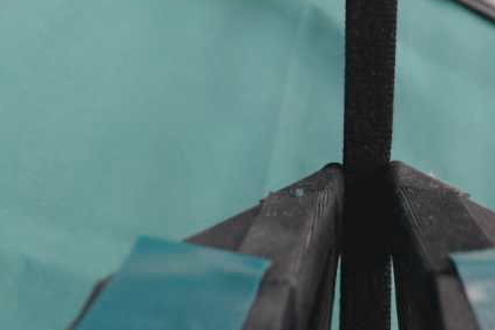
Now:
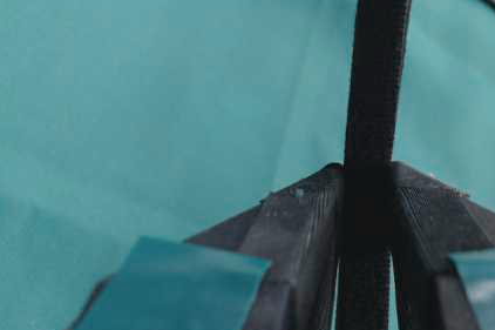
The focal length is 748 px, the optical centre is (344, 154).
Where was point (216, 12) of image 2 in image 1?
[193, 49]
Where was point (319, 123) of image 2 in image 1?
[304, 147]
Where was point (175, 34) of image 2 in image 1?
[154, 76]
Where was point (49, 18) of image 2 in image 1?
[29, 74]
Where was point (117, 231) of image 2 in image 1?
[110, 273]
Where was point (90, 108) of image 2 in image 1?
[75, 157]
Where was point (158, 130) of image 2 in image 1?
[144, 171]
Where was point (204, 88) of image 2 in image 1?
[186, 125]
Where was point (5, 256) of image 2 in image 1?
[2, 308]
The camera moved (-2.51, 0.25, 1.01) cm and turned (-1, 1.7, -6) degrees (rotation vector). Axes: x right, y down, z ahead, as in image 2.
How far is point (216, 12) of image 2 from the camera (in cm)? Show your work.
Same point in image 1: (193, 49)
Lens distortion: small
Corrected for the turn = (193, 49) rotated by (1, -1.7, 6) degrees = (182, 18)
Parallax in x = 182 - 216 = -34 px
Pixels from centre = 182 - 344 = -162 px
Depth = (focal length * move right - pixels from centre * move ahead) / parallax = (748 * (-2.51) - (-162) * 1.01) / (-34) = (-1877.48 - (-163.62)) / (-34) = -1713.86 / (-34) = 50.4 cm
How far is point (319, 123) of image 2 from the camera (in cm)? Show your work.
Same point in image 1: (304, 147)
Lens distortion: small
Corrected for the turn = (304, 147) rotated by (1, -1.7, 6) degrees = (283, 129)
Parallax in x = 283 - 319 = -36 px
Pixels from centre = 283 - 344 = -61 px
Depth = (focal length * move right - pixels from centre * move ahead) / parallax = (748 * (-2.51) - (-61) * 1.01) / (-36) = (-1877.48 - (-61.61)) / (-36) = -1815.87 / (-36) = 50.4 cm
